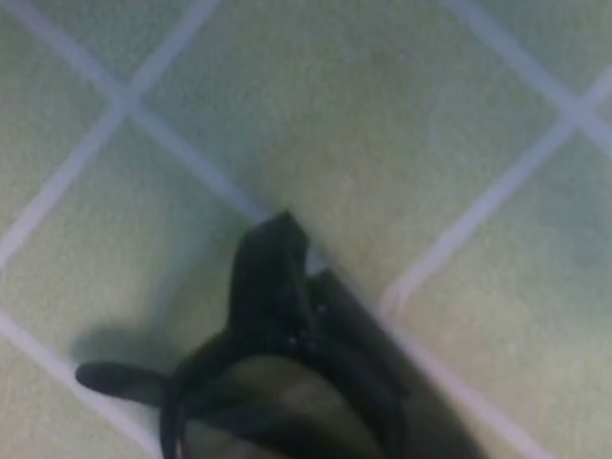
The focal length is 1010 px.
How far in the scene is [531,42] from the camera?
5.79 inches

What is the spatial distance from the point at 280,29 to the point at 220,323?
45mm

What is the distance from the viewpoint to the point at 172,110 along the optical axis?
14.9 cm

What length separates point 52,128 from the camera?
149mm

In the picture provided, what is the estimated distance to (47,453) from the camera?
0.164 meters

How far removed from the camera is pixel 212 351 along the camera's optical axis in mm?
155

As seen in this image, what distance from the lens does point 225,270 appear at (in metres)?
0.155

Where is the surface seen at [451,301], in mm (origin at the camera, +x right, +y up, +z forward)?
(22, -11, 158)

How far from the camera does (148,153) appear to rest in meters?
0.150

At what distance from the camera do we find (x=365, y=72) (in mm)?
148

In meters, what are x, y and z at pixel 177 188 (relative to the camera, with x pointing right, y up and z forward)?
(-0.019, 0.006, 0.152)

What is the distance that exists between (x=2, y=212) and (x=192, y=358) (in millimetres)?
37

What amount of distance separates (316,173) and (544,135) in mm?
33

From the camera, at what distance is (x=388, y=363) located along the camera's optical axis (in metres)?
0.156

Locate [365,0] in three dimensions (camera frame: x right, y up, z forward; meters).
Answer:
(0.008, 0.032, 0.145)

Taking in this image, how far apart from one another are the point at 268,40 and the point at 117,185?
31mm

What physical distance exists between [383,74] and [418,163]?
0.014 metres

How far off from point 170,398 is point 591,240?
0.225 ft
